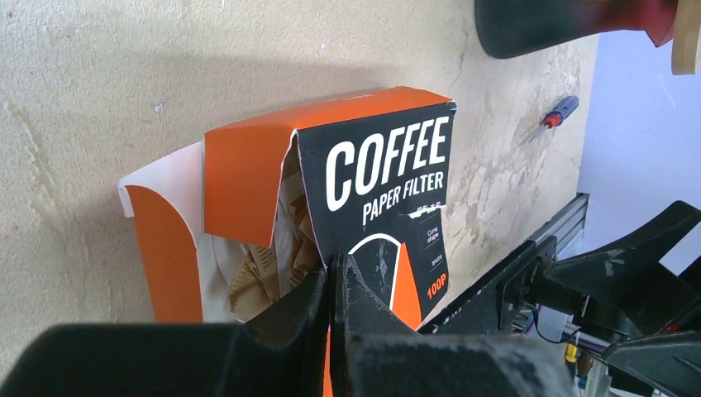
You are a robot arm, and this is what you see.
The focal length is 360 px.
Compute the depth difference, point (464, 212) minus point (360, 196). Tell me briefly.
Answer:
The distance from the camera to point (464, 212) exceeds that to point (360, 196) by 19 cm.
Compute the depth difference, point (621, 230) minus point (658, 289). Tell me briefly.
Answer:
The distance from the camera to point (621, 230) exceeds that to point (658, 289) by 39 cm.
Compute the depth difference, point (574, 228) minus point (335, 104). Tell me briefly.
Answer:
The distance from the camera to point (574, 228) exceeds that to point (335, 104) by 52 cm.
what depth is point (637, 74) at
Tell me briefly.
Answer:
The depth of point (637, 74) is 58 cm.
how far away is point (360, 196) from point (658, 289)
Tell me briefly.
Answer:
The estimated distance from point (360, 196) to point (658, 289) is 28 cm.
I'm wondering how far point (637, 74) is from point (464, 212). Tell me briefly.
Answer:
The direct distance between point (464, 212) and point (637, 74) works out to 49 cm.
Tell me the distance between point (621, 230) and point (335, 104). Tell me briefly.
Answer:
As the crow flies, point (621, 230) to point (335, 104) is 73 cm.
